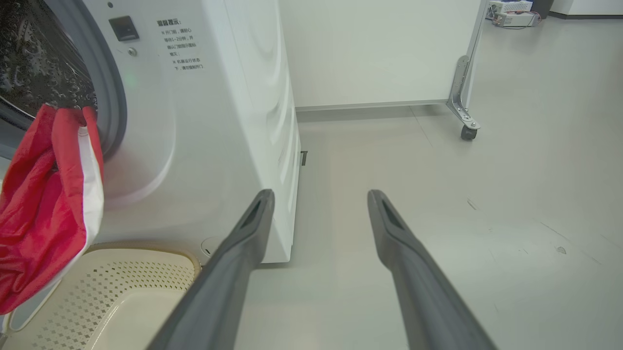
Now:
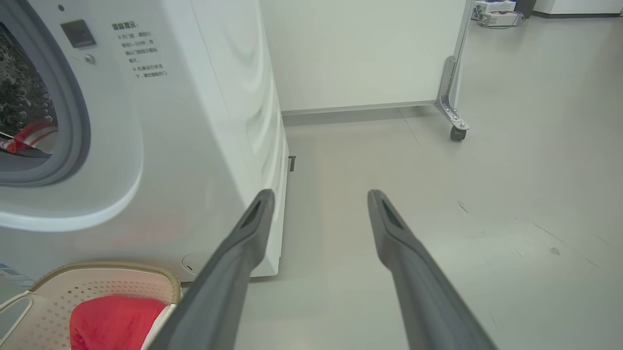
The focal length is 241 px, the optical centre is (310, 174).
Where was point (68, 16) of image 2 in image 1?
[116, 13]
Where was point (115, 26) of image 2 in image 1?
[159, 22]
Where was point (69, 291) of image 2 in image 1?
[94, 270]
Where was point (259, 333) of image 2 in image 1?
[271, 315]
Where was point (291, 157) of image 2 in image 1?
[303, 152]
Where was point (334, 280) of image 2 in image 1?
[343, 269]
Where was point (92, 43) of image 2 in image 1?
[136, 37]
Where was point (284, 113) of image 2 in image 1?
[298, 108]
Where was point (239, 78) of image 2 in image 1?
[261, 74]
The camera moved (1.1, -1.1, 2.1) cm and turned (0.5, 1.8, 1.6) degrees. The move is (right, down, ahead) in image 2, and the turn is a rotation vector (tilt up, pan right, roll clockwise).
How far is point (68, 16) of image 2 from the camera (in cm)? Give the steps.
In image 1: (116, 13)
Lens distortion: too large to triangulate
Estimated depth ≈ 18.4 cm
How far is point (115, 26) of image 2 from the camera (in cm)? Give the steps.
In image 1: (159, 22)
Lens distortion: too large to triangulate
Estimated depth ≈ 17.8 cm
